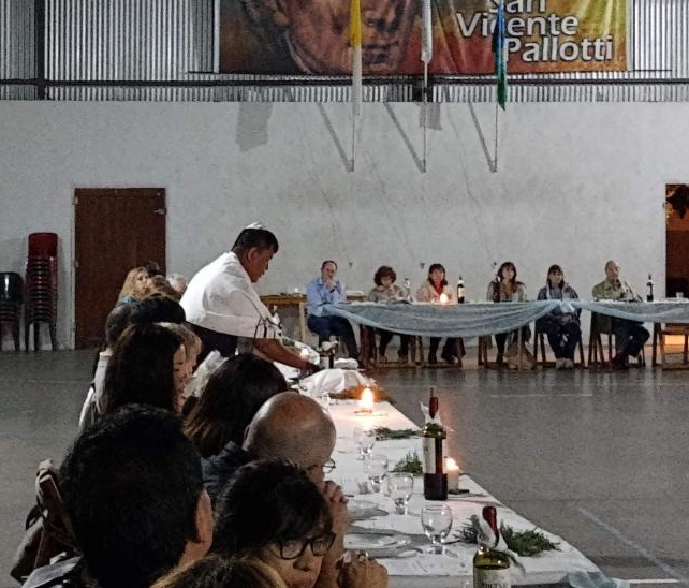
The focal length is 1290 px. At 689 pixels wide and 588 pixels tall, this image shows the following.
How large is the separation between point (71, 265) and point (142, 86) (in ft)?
8.34

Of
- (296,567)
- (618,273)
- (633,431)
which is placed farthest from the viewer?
(618,273)

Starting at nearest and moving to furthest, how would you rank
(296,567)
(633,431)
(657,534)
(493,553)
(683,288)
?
(296,567)
(493,553)
(657,534)
(633,431)
(683,288)

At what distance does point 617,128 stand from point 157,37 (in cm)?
616

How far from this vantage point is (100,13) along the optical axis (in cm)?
1693

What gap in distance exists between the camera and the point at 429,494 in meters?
3.81

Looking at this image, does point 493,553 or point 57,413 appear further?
point 57,413

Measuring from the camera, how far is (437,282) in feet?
47.8

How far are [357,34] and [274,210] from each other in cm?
276

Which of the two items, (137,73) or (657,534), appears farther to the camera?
(137,73)

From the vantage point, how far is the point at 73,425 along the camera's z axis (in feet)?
30.8

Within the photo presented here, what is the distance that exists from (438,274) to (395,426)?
30.5 feet

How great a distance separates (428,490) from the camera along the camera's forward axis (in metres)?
3.82

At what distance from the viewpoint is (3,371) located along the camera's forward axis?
44.7 feet

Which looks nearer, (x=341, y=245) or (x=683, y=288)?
(x=341, y=245)

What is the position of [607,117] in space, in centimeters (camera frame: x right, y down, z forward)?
(345, -231, 1694)

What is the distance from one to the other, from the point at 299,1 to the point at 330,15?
43 centimetres

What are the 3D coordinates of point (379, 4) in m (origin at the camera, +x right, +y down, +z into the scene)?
(0.45, -3.76, 16.78)

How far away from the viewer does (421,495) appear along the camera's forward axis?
3.86m

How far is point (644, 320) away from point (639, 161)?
162 inches

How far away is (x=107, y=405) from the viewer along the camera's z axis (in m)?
3.77

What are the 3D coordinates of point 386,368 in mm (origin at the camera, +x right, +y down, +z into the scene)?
(463, 814, 14149)

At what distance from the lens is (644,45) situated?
17.2 metres
